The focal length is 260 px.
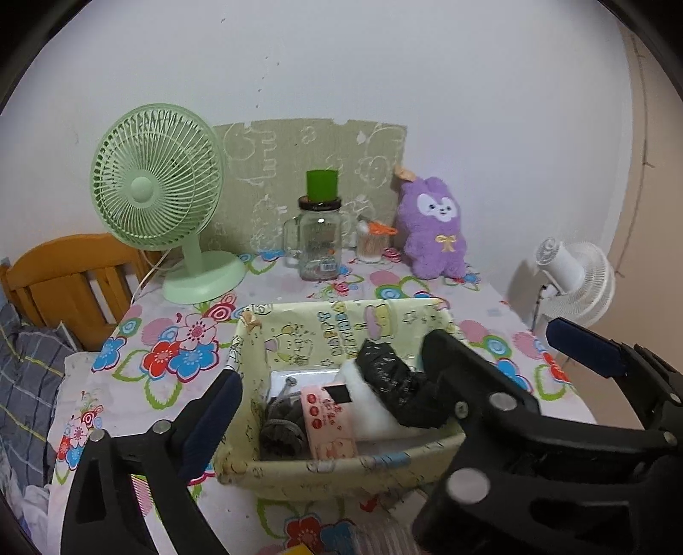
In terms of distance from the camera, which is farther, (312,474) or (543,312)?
(543,312)

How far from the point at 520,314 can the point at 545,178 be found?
51.4 centimetres

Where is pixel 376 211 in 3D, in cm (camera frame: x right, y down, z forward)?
(7.0, -19.1, 55.2)

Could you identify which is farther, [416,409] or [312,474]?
[416,409]

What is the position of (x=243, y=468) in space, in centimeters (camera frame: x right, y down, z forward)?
(-5.5, 9.2, 11.4)

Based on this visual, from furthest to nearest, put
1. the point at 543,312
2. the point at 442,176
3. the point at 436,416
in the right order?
1. the point at 543,312
2. the point at 442,176
3. the point at 436,416

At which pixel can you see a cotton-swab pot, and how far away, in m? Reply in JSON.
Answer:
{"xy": [371, 243], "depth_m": 0.500}

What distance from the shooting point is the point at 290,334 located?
25.0 centimetres

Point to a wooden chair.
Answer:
(64, 278)

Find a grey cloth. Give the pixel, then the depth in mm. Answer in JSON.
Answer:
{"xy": [281, 427], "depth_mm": 189}

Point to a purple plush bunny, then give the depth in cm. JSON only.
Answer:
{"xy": [435, 230], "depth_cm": 46.0}

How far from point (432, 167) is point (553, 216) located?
19.28 inches

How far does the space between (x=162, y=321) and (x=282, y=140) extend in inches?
15.50

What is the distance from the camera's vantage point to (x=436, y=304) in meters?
0.252

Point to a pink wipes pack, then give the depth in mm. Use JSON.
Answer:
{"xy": [328, 427], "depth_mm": 196}

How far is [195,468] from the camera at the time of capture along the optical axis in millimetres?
63

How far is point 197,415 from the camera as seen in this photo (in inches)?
2.92

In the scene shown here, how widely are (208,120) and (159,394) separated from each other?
1.593 ft

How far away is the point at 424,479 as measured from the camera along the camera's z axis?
0.169 m

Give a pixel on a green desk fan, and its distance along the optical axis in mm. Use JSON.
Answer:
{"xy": [170, 205], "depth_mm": 265}

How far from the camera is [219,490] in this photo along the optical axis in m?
0.169

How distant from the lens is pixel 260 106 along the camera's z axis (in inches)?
15.17

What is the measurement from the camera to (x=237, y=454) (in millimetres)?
134
